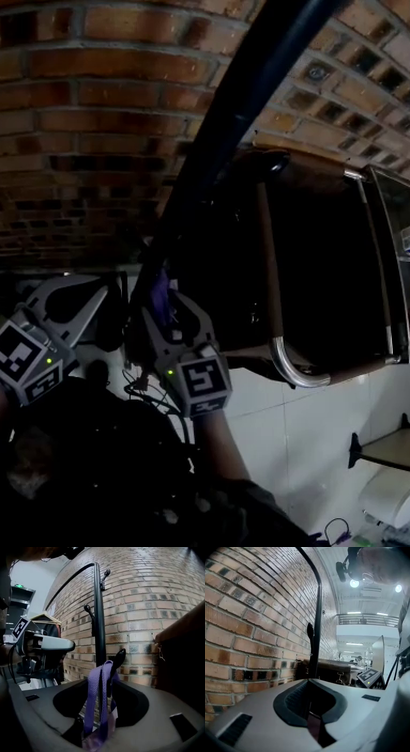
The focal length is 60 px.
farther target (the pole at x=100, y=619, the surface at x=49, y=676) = surface at x=49, y=676
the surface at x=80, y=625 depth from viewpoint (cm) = 48
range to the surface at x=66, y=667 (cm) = 60
